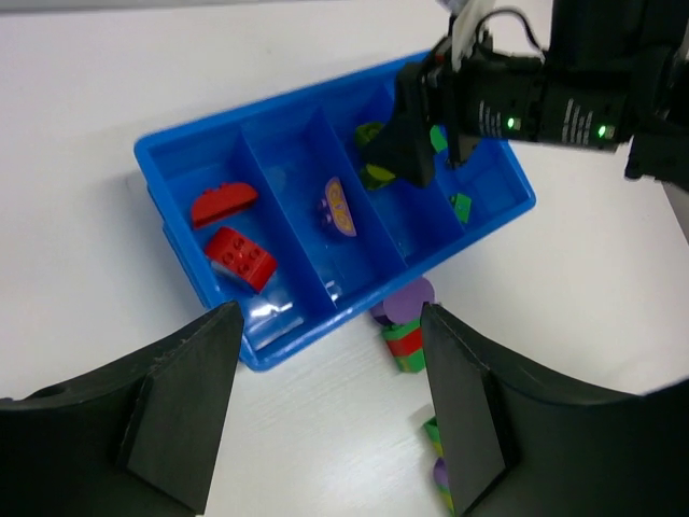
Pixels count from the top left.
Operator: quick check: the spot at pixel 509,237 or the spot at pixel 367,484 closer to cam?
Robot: the spot at pixel 367,484
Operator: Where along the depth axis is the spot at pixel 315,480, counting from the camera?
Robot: 388 millimetres
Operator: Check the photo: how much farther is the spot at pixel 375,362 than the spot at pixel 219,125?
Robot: 97 millimetres
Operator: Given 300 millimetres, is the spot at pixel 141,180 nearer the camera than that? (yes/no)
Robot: no
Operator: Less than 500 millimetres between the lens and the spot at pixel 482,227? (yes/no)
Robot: yes
